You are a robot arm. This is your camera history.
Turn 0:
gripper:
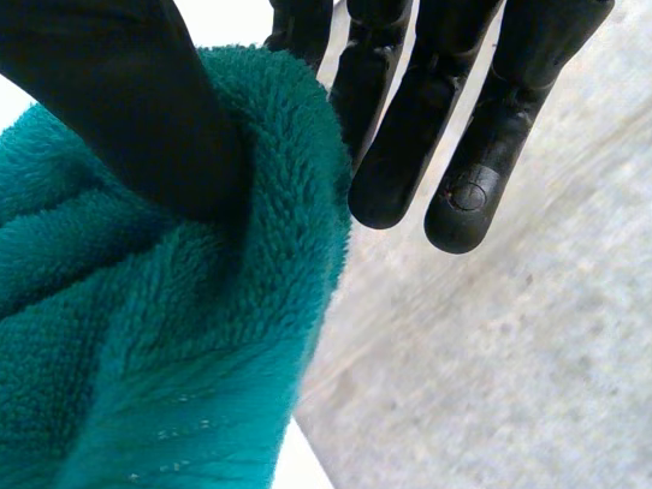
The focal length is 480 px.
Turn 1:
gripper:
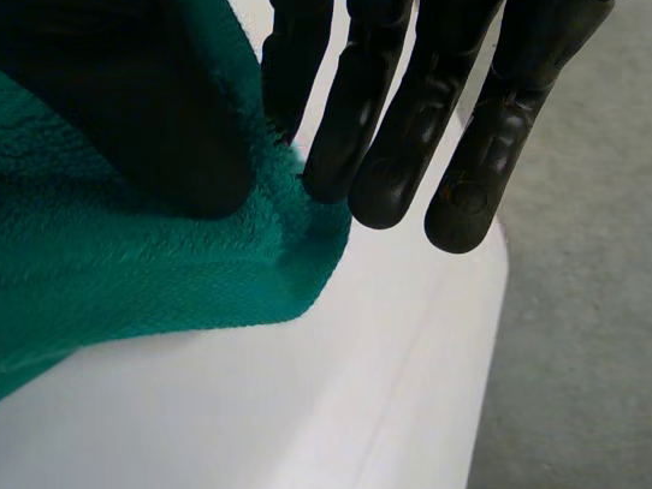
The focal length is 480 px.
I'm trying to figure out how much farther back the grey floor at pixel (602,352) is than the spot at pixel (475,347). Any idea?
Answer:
~0.222 metres
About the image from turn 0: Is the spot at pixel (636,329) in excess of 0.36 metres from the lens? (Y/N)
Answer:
Y
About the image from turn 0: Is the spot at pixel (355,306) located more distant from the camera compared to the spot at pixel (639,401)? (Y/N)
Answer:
Y
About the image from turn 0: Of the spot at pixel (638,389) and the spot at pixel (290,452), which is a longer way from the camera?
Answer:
The spot at pixel (290,452)
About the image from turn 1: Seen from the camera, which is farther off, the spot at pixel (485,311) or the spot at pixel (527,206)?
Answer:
The spot at pixel (527,206)
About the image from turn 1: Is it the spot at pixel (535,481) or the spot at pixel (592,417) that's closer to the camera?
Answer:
The spot at pixel (592,417)
